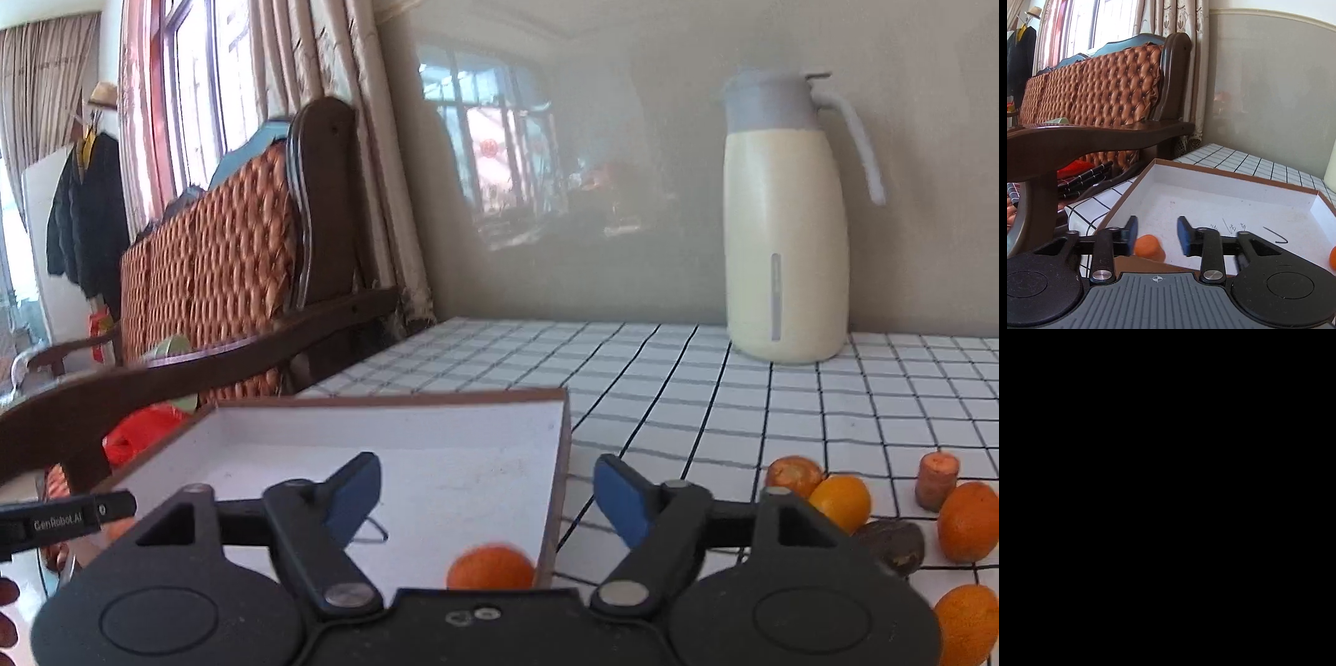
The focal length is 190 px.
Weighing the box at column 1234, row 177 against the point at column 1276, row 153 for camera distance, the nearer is the box at column 1234, row 177.
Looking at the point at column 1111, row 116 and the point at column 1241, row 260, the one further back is the point at column 1111, row 116.
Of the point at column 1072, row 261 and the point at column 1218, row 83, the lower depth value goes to the point at column 1072, row 261.
